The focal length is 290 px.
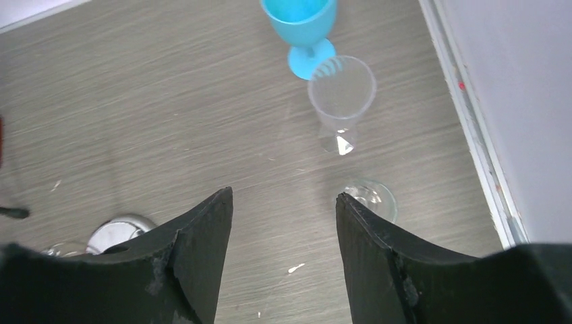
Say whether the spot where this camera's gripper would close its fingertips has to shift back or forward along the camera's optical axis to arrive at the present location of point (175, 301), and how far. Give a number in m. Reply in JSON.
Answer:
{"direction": "back", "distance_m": 0.073}

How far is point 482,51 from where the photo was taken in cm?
37.0

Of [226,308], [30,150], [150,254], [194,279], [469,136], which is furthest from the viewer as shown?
[30,150]

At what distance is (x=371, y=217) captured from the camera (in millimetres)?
105

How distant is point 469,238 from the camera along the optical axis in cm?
40.0

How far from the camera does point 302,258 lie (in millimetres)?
433

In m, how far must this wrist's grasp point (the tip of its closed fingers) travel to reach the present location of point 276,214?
0.30

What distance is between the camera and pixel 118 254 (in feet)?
0.22

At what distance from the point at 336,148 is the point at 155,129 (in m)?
0.31

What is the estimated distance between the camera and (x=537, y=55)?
292mm

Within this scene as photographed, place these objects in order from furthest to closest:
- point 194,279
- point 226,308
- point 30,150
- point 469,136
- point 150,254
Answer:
point 30,150, point 226,308, point 469,136, point 194,279, point 150,254

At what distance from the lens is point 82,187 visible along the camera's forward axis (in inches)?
19.97

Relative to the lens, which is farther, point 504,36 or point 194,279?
point 504,36

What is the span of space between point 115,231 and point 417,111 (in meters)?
0.51

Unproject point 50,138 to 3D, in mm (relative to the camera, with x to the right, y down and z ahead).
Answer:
(-434, -44, 529)

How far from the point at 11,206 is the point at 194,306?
0.64 metres

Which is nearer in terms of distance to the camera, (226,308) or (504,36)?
(504,36)

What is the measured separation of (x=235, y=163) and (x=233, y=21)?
9.59 inches

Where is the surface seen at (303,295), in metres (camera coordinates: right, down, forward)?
(0.024, 0.196, 0.427)

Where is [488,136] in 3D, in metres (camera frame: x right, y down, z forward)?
(0.278, -0.036, 0.400)

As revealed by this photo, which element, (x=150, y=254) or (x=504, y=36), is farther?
(x=504, y=36)

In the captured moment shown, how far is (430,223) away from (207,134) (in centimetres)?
36.6

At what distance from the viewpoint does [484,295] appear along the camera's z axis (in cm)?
4.2

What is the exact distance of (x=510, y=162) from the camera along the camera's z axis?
375 millimetres

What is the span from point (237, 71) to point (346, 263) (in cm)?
42.5

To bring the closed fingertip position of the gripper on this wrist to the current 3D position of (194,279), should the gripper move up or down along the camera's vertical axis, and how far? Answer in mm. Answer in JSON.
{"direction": "down", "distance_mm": 20}

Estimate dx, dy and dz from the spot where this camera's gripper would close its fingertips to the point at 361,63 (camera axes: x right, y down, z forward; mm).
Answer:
(64, -99, 93)
